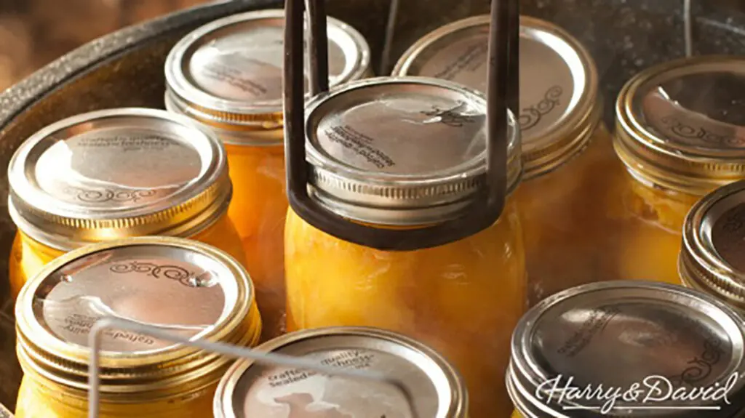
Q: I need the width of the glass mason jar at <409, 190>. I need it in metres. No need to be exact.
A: Roughly 0.08 m.
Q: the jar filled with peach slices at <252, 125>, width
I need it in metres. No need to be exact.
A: Roughly 0.08 m.
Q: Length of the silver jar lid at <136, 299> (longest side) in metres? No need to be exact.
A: Roughly 0.08 m.
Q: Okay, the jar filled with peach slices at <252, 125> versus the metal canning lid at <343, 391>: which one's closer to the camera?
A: The metal canning lid.
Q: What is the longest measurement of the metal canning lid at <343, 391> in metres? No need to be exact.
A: Roughly 0.07 m.
